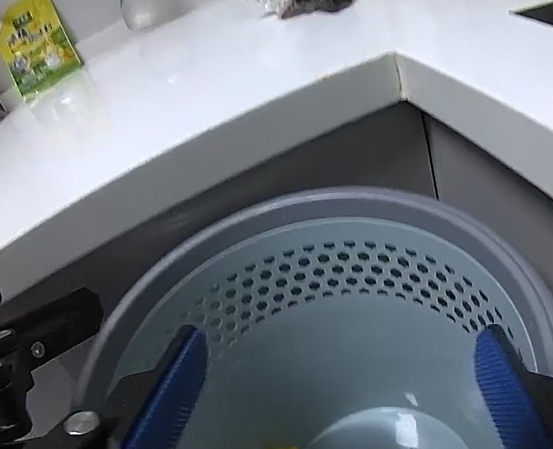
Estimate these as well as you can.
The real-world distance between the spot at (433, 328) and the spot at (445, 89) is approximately 16.9 cm.
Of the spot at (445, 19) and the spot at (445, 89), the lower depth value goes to the spot at (445, 89).
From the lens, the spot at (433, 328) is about 30.0 cm away.
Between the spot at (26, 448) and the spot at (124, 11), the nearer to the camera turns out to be the spot at (26, 448).
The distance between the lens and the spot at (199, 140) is 26.4 cm.
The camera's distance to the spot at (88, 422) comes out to 7.6 cm.
